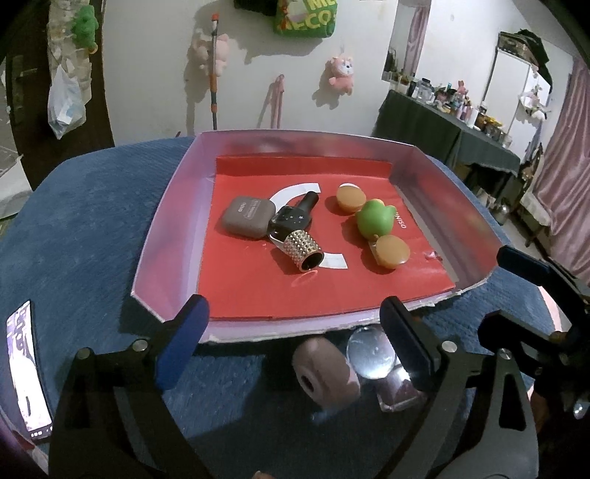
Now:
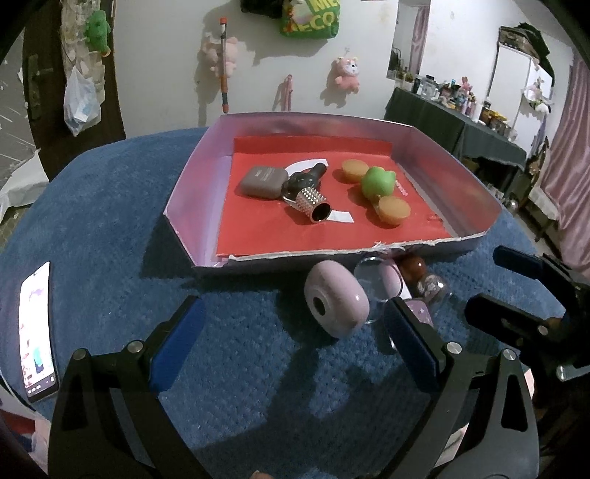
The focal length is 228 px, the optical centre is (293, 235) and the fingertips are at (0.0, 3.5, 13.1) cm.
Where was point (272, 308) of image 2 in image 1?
[259, 375]
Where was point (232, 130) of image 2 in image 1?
[215, 148]
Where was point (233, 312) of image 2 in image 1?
[218, 378]
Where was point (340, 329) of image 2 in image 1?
[329, 407]
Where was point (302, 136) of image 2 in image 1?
[293, 156]
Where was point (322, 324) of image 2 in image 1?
[311, 396]
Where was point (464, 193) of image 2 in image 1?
[465, 222]
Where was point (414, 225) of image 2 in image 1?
[412, 268]
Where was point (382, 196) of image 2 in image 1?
[380, 236]
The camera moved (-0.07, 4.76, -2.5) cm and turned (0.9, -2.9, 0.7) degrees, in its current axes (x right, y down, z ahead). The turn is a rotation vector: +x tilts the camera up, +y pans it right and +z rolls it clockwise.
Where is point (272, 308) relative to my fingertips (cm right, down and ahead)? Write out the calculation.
Match in image 1: (259, 375)
Lens distortion: too large to triangulate
Estimated depth ≈ 16.3 cm
Right of the camera ≈ -1.5 cm
Down from the camera ≈ 5.5 cm
Offset = (right, down, depth) - fingertips = (-1.5, 5.5, 16.3) - (0.0, 3.5, 13.1) = (-1.5, 2.0, 3.2) cm
Would the fingertips close on that exact spot? no
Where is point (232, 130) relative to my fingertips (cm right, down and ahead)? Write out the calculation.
Match in image 1: (215, 148)
Lens distortion: too large to triangulate
Estimated depth ≈ 29.5 cm
Right of the camera ≈ -8.7 cm
Down from the camera ≈ -15.1 cm
Offset = (right, down, depth) - fingertips = (-8.7, -15.1, 29.5) - (0.0, 3.5, 13.1) = (-8.7, -18.6, 16.4) cm
Would the fingertips close on that exact spot? no
